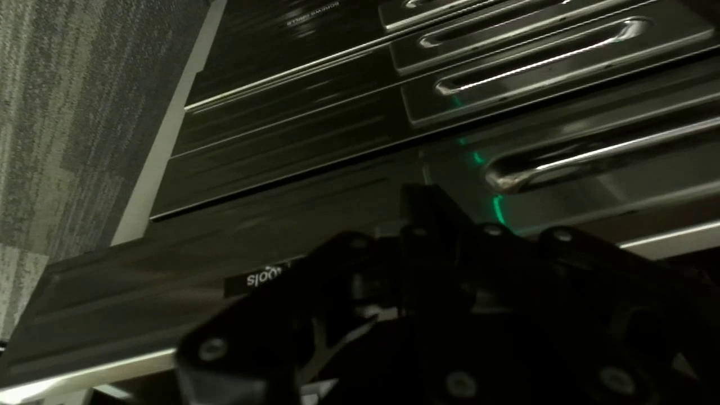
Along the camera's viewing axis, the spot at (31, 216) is 1.6 m out.
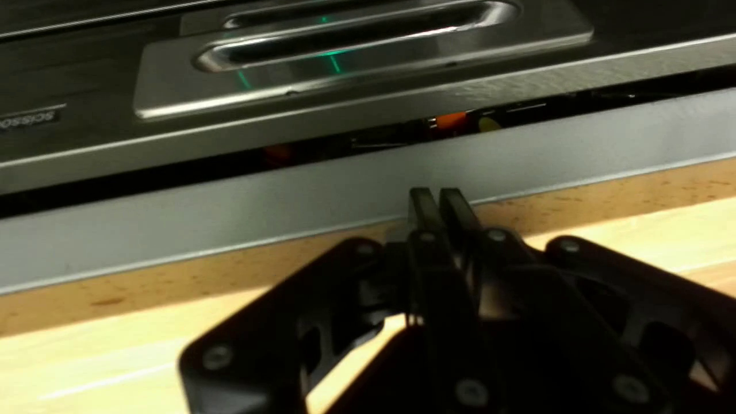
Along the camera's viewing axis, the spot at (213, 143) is 0.2 m out.
